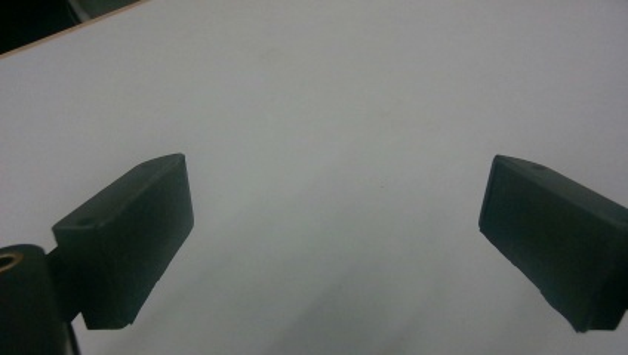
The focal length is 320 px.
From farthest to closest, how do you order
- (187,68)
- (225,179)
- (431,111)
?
(187,68)
(431,111)
(225,179)

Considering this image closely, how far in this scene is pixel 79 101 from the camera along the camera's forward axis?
0.804 feet

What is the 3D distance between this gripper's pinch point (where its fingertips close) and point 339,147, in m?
0.081

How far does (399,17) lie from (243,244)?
0.806 feet

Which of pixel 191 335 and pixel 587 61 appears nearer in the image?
pixel 191 335

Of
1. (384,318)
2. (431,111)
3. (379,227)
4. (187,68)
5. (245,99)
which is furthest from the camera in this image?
(187,68)

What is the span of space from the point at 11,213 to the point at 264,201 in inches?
5.67

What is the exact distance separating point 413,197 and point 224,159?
0.360 ft

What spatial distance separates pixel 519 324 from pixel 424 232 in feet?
0.161

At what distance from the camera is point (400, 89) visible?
8.63 inches

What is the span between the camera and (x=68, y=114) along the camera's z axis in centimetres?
23.5

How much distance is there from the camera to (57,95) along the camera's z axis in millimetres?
252

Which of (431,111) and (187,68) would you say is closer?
(431,111)

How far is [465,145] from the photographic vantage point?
0.181m

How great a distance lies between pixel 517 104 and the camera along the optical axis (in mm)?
199

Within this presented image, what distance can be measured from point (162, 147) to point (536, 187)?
198 millimetres

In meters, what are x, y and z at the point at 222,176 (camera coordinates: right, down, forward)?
(-0.052, -0.001, 0.182)

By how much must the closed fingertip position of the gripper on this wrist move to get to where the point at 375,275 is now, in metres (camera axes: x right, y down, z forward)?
(0.016, 0.040, 0.027)

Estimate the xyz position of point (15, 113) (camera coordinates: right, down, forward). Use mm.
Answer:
(-226, -49, 241)

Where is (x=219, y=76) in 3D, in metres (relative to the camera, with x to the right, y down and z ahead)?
(-0.073, -0.079, 0.250)

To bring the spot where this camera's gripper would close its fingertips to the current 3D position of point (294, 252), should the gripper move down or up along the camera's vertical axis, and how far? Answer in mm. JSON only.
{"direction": "down", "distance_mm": 32}

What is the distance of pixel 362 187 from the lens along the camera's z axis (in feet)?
0.555

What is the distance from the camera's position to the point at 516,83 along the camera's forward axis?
0.213m

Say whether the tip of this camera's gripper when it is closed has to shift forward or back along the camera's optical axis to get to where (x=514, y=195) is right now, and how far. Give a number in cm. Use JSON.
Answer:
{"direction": "back", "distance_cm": 3.1}

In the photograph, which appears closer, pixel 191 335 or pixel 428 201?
pixel 191 335

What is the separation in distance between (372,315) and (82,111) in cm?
24.6

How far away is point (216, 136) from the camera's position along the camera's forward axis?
0.205 m
